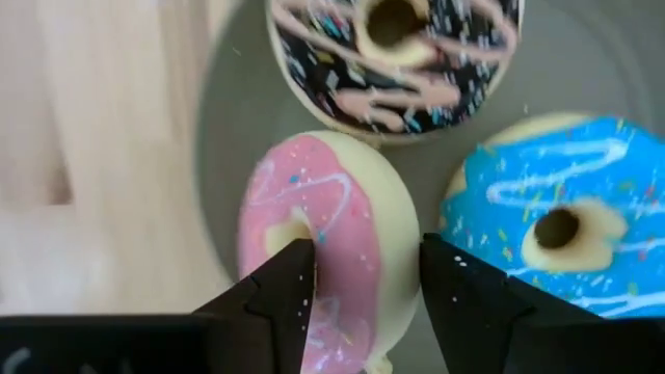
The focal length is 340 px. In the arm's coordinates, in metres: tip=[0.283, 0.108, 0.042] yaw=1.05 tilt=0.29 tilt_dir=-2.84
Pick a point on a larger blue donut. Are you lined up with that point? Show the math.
Larger blue donut: at (606, 145)
Where the gripper would land: (366, 245)
Offset right in the picture ≈ 0.073 m
Offset up in the picture ≈ 0.033 m
Picture right, in the arm's axes = (cos(yaw), sin(yaw)) = (cos(1.05), sin(1.05)) = (0.498, 0.867)
Picture up, in the arm's axes = (-sin(yaw), cos(yaw)) = (-0.867, 0.498)
Move = offset right × picture right + offset up × picture up = 0.073 × (0.498, 0.867) + 0.033 × (-0.867, 0.498) = (0.008, 0.080) m
New position = tip + move = (0.283, 0.108) + (0.008, 0.080) = (0.291, 0.188) m
Length of the move = √(0.008² + 0.080²) = 0.080 m
Lined up (within 0.02 m)? 0.080 ≥ 0.02, so no
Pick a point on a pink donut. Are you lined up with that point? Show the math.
Pink donut: at (326, 195)
Where the gripper would land: (366, 245)
Offset right in the picture ≈ -0.011 m
Offset up in the picture ≈ 0.017 m
Picture right, in the arm's axes = (cos(yaw), sin(yaw)) = (cos(1.05), sin(1.05)) = (0.498, 0.867)
Picture up, in the arm's axes = (-sin(yaw), cos(yaw)) = (-0.867, 0.498)
Move = offset right × picture right + offset up × picture up = -0.011 × (0.498, 0.867) + 0.017 × (-0.867, 0.498) = (-0.020, -0.001) m
New position = tip + move = (0.283, 0.108) + (-0.020, -0.001) = (0.263, 0.107) m
Length of the move = √((-0.020)² + (-0.001)²) = 0.02002 m
Lined up (within 0.02 m)? 0.02002 ≥ 0.02, so no
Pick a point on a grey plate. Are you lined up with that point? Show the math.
Grey plate: at (587, 68)
Where the gripper would land: (366, 245)
Offset right in the picture ≈ 0.076 m
Offset up in the picture ≈ 0.061 m
Picture right, in the arm's axes = (cos(yaw), sin(yaw)) = (cos(1.05), sin(1.05)) = (0.498, 0.867)
Picture up, in the arm's axes = (-sin(yaw), cos(yaw)) = (-0.867, 0.498)
Move = offset right × picture right + offset up × picture up = 0.076 × (0.498, 0.867) + 0.061 × (-0.867, 0.498) = (-0.015, 0.096) m
New position = tip + move = (0.283, 0.108) + (-0.015, 0.096) = (0.268, 0.204) m
Length of the move = √((-0.015)² + 0.096²) = 0.097 m
Lined up (within 0.02 m)? 0.097 ≥ 0.02, so no
